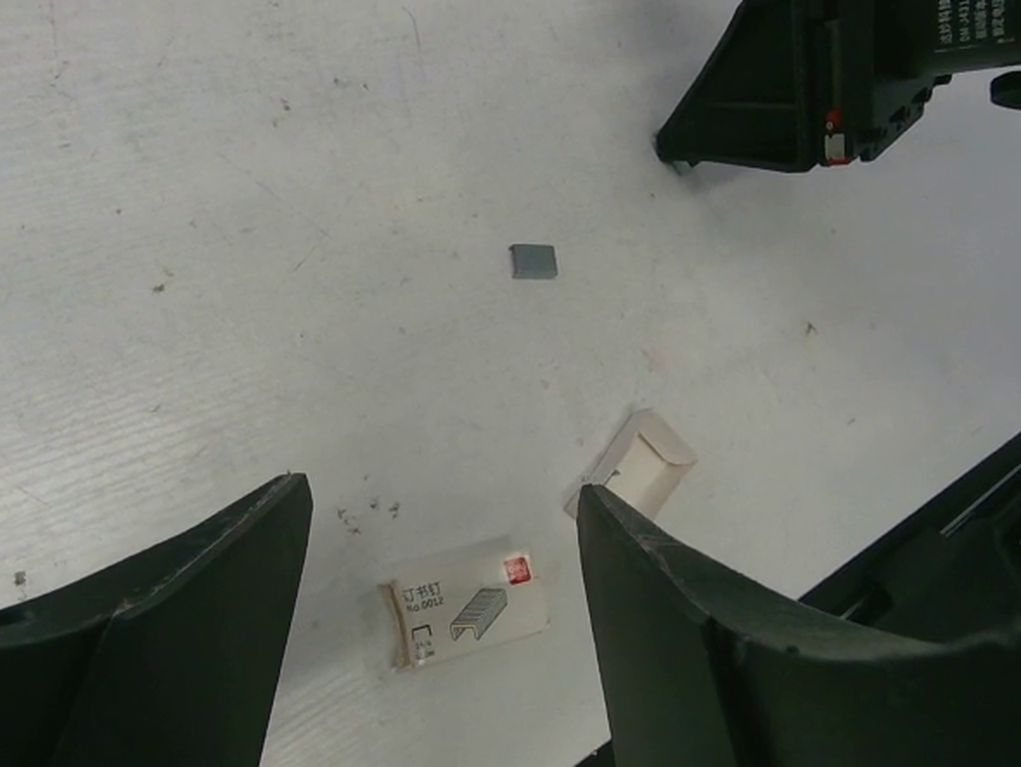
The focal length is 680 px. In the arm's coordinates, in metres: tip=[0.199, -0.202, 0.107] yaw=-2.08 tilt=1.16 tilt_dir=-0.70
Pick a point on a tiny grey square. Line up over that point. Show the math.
Tiny grey square: pixel (533, 262)
Going straight down, the gripper lands at: (346, 525)
Gap right in the picture ~ 0.069 m
Gap up in the picture ~ 0.107 m
Picture right, in the arm's axes = (cos(yaw), sin(yaw)) = (cos(-2.08), sin(-2.08)) = (-0.487, -0.873)
Picture up, in the arm's axes = (-sin(yaw), cos(yaw)) = (0.873, -0.487)
Move = gap right * picture right + gap up * picture up = 0.069 * (-0.487, -0.873) + 0.107 * (0.873, -0.487) = (0.060, -0.112) m
Goal = tip + move = (0.199, -0.202) + (0.060, -0.112) = (0.259, -0.314) m
Distance to move = sqrt(0.060**2 + (-0.112)**2) = 0.127 m
Lined up to begin with (within 0.02 m)? 0.127 >= 0.02, so no
